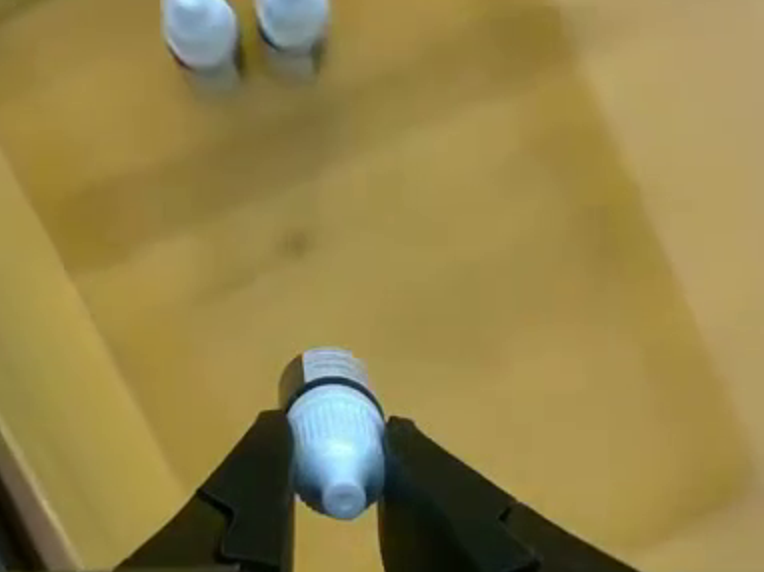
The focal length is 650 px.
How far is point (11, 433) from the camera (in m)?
0.203
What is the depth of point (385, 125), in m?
0.193
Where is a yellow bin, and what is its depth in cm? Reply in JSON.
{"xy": [553, 207], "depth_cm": 19.4}
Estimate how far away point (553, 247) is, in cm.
19.6
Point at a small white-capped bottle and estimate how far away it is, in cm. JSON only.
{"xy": [201, 23], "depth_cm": 15.5}
